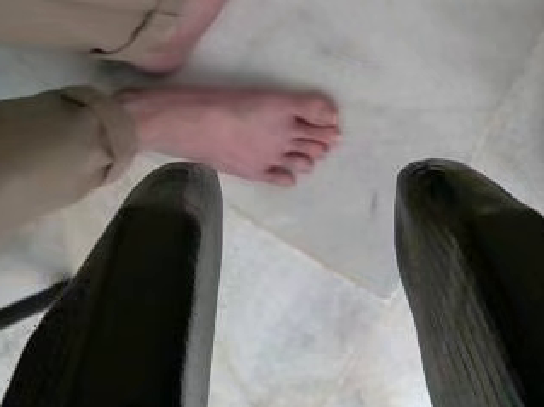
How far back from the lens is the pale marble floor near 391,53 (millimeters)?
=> 621 mm
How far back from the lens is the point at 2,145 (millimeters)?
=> 459 mm
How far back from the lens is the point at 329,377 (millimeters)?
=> 708 mm
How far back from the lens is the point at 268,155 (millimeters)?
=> 648 mm
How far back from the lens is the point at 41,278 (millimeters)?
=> 794 mm
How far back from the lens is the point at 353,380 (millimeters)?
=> 700 mm
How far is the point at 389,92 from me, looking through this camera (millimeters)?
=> 629 mm
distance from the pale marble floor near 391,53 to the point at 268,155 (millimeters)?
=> 149 mm
